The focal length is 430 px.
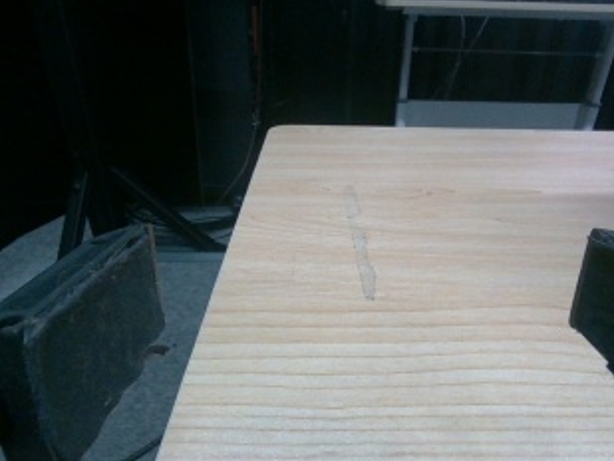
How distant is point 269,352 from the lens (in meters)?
0.192

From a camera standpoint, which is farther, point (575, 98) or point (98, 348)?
point (575, 98)

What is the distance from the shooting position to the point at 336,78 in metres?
1.664

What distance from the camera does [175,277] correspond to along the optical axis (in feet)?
4.294

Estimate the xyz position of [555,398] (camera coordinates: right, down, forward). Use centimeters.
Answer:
(9.9, 6.7, 16.6)

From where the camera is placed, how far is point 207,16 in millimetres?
1314

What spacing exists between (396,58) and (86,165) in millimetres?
1170

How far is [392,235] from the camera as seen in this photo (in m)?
0.282

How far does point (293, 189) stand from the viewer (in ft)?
1.145

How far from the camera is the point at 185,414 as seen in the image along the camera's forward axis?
0.163 meters

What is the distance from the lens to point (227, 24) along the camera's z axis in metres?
1.328

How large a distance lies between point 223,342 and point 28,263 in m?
1.331

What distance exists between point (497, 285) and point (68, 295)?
21.8 centimetres

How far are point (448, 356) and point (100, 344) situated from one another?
153 millimetres

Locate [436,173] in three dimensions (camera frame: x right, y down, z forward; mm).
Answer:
(116, -51, 381)

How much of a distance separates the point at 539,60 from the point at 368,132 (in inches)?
64.74

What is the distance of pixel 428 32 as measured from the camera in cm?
168.4

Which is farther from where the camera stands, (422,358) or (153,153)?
(153,153)

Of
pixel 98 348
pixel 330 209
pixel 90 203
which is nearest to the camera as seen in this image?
pixel 98 348

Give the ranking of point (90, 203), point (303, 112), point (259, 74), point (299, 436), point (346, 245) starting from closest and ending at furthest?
point (299, 436) → point (346, 245) → point (90, 203) → point (259, 74) → point (303, 112)

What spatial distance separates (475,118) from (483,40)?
30.9 cm

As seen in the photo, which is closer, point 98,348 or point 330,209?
point 98,348

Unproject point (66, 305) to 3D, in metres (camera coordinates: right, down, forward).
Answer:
(-0.036, 0.011, 0.066)
